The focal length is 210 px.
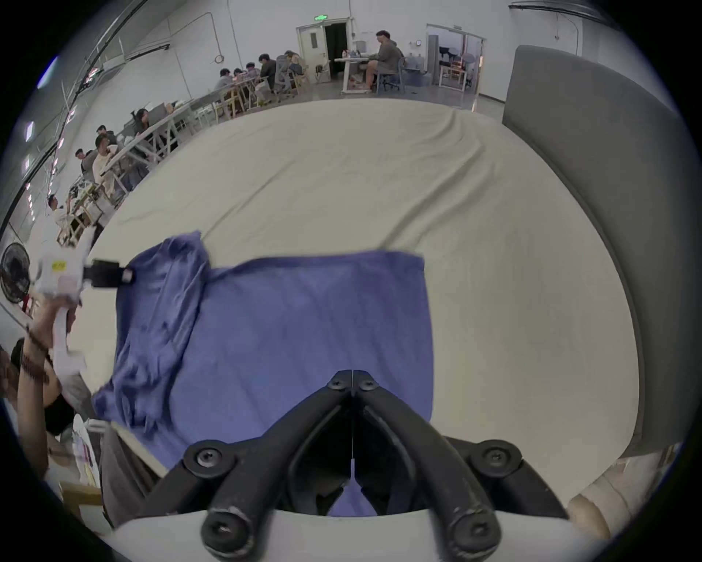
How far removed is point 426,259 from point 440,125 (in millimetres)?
623

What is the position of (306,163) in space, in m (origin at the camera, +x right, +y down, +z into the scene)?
(-0.101, -0.268, 0.419)

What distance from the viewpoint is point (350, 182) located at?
0.365m

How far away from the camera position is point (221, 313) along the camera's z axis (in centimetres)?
24.0

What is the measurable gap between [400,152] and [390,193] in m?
0.182

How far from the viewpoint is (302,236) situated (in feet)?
0.989

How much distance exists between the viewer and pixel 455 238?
282 mm

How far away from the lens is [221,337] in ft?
0.736

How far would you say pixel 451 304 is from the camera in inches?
9.12

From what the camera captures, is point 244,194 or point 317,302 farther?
point 244,194

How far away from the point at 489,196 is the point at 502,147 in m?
0.386

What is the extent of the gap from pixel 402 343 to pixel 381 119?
2.357 feet

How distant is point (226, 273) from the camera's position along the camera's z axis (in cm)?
27.4

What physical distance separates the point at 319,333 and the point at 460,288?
0.181 metres

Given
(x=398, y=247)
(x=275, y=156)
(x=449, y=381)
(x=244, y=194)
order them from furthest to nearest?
1. (x=275, y=156)
2. (x=244, y=194)
3. (x=398, y=247)
4. (x=449, y=381)

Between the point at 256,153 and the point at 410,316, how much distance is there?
1.961 feet

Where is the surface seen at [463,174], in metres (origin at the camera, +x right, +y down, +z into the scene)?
(0.245, -0.233, 0.372)

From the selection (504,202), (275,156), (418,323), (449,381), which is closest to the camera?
(449,381)

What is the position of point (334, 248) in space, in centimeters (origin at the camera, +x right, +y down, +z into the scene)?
(-2.3, -4.5, 28.4)

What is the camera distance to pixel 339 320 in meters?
0.228

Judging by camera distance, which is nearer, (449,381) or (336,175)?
(449,381)

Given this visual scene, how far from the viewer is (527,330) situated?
0.663 ft

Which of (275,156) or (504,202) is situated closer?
(504,202)
